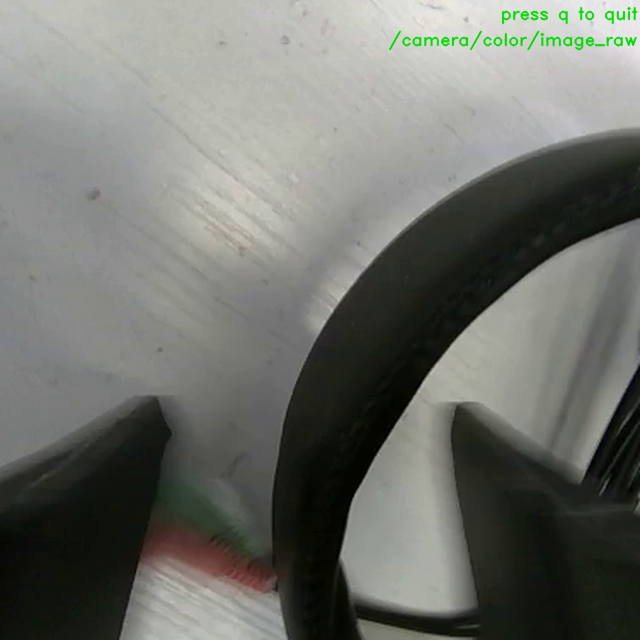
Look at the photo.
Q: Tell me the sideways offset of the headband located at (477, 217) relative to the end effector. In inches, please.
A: right 1.4
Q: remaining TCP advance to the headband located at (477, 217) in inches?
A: 0.9
